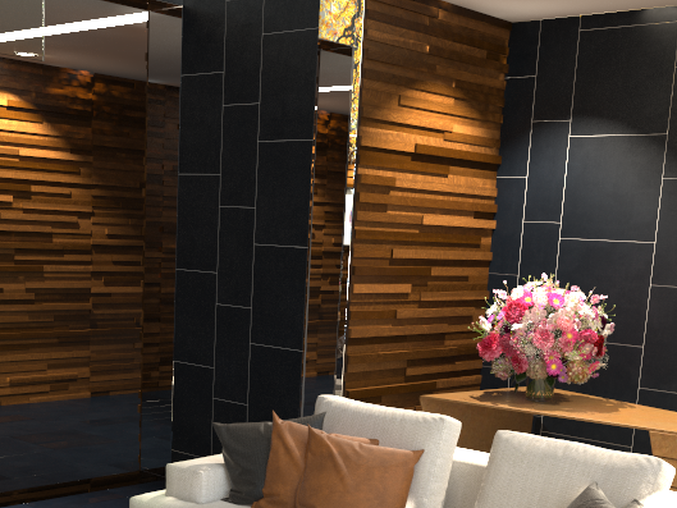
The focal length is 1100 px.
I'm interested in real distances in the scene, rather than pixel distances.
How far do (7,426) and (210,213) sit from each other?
9.40 ft

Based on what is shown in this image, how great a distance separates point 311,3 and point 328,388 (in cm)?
200

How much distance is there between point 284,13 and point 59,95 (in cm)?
392

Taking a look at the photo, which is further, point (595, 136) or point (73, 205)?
point (73, 205)

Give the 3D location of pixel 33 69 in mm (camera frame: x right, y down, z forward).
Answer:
(-2491, -1471, 9343)

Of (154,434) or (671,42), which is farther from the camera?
(154,434)

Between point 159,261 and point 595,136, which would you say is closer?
point 595,136

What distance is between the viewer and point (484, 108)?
6.66m

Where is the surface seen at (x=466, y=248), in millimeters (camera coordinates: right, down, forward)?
(747, -15, 6622)

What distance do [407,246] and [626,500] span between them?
2.65 meters

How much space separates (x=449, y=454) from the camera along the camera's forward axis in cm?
438

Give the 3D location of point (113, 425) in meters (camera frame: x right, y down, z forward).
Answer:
(-1.76, 1.33, 8.50)

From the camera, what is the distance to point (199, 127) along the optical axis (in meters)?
6.62

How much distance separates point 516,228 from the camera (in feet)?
22.0

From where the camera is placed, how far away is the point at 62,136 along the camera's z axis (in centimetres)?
957

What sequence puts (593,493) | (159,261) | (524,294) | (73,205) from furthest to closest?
(73,205)
(159,261)
(524,294)
(593,493)

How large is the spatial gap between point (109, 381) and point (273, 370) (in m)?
4.22

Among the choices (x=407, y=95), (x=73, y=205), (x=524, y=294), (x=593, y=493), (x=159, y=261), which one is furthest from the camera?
(x=73, y=205)

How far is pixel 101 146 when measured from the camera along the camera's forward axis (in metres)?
9.89

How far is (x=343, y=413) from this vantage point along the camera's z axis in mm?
4666

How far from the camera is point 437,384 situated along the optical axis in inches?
255

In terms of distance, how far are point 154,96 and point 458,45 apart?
183 centimetres

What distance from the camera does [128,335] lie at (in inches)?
400
